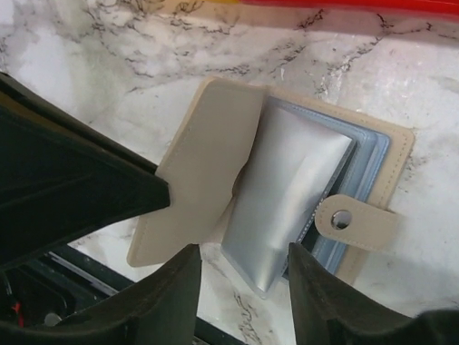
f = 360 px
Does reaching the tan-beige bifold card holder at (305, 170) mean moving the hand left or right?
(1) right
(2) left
(1) right

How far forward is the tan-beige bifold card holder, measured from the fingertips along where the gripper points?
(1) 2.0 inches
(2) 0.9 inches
(1) 2.0 inches

